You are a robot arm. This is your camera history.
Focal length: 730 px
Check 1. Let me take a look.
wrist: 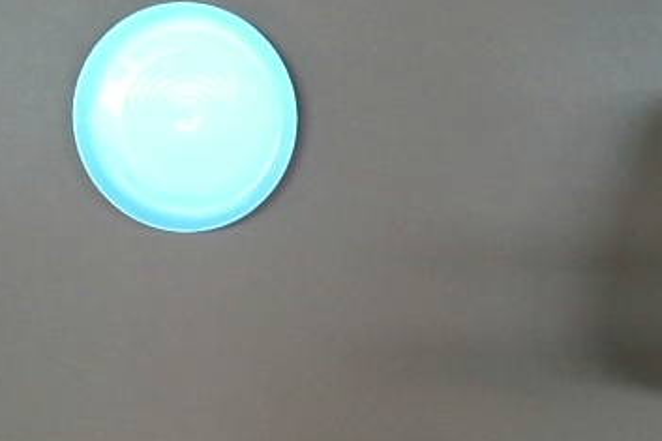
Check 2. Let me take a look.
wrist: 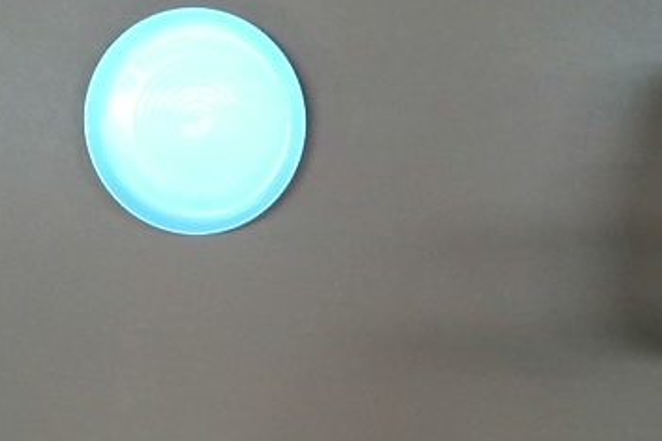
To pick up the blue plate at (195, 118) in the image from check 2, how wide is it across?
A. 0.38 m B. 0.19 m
B.
